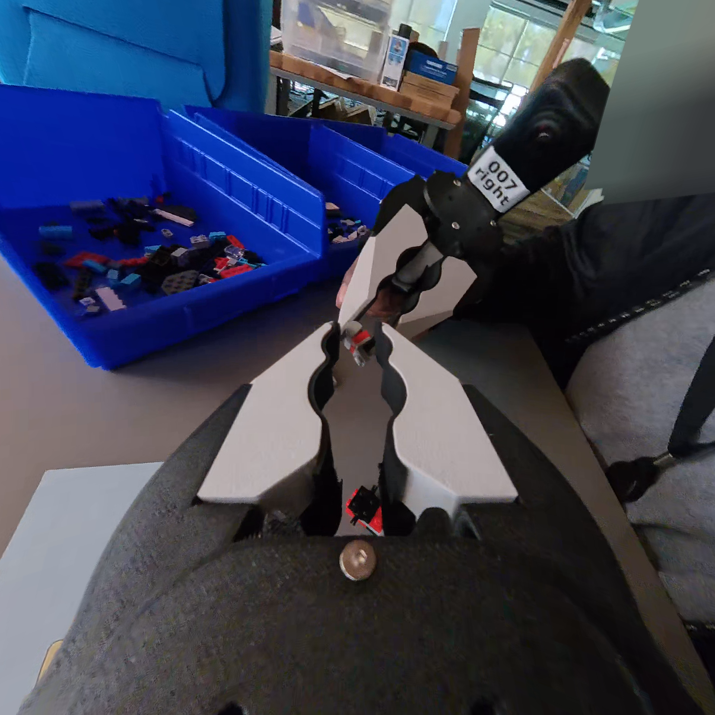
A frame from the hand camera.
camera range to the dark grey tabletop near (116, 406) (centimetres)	20.1
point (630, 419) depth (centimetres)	25.8
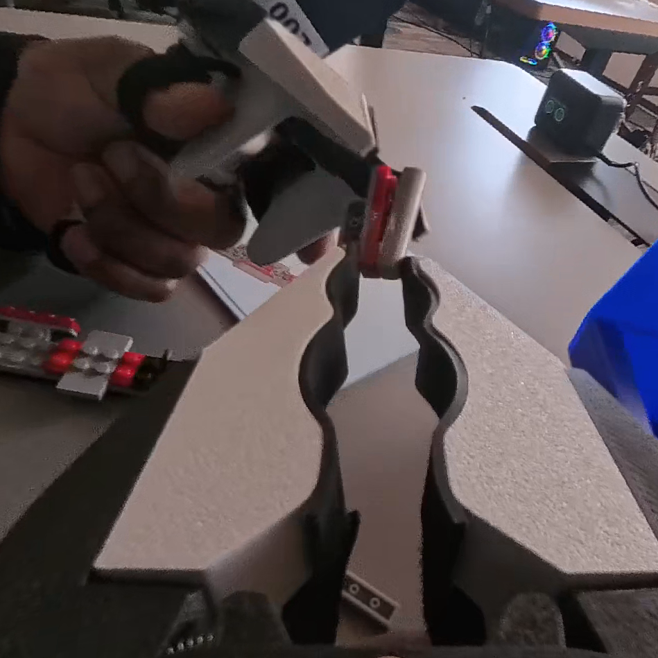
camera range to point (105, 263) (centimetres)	23.4
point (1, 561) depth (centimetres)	7.0
